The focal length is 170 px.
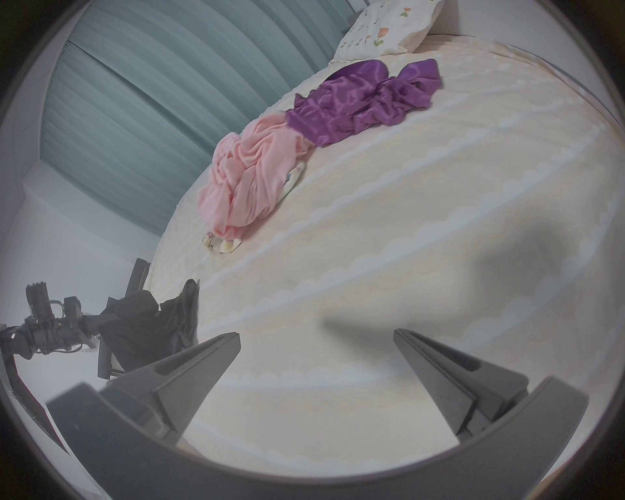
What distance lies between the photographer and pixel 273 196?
9.13 inches

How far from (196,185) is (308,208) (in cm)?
123.9

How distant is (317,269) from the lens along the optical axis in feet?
0.518

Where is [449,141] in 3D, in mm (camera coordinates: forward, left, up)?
(127, -146, 116)

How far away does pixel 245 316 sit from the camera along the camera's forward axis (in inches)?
7.33

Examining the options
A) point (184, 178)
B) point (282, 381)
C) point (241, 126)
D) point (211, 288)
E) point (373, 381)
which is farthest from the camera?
point (184, 178)

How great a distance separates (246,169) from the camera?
0.218m

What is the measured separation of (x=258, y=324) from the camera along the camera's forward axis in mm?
169

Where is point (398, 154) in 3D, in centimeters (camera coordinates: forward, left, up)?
(15.9, -9.6, 10.7)

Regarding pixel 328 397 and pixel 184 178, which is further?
pixel 184 178

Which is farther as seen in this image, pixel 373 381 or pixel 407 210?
pixel 407 210

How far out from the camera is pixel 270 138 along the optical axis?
8.59 inches

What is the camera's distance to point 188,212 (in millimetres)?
713

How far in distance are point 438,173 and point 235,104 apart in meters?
1.544

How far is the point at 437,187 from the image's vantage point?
4.75 inches

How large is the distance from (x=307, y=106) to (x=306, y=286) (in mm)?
268

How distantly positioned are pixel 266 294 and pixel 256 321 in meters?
0.033

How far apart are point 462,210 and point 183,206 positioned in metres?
1.326

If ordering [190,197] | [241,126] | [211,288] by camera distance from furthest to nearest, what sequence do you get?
[241,126] > [190,197] > [211,288]

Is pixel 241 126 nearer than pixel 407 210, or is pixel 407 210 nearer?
pixel 407 210

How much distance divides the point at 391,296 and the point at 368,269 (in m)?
0.028

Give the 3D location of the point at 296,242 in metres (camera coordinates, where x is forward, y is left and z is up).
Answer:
(0.189, 0.017, 0.010)

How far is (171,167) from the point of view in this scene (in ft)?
4.206
